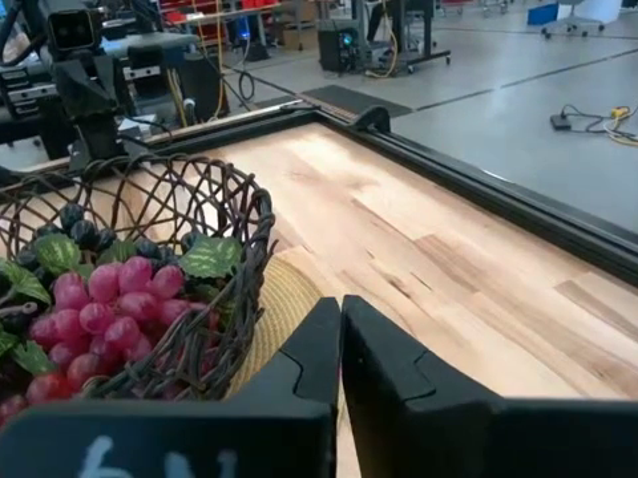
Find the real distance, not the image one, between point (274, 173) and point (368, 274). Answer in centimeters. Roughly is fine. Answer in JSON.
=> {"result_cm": 27}
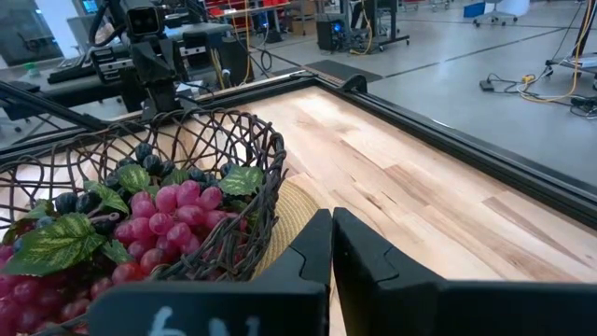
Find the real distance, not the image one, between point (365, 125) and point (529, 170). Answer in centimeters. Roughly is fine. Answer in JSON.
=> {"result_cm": 25}
